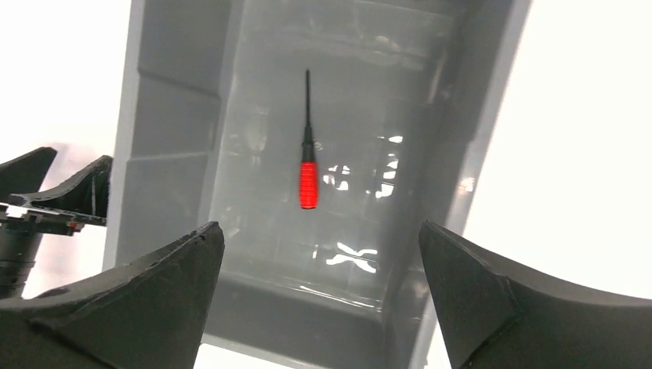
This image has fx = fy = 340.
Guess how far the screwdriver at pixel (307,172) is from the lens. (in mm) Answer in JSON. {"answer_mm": 404}
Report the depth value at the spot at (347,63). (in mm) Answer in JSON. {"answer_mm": 403}
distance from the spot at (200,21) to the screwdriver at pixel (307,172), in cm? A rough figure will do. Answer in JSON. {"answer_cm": 20}
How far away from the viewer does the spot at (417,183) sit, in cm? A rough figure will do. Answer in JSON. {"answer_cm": 41}
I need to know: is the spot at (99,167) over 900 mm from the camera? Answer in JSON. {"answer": false}
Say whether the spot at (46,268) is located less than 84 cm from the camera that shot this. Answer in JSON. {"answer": true}
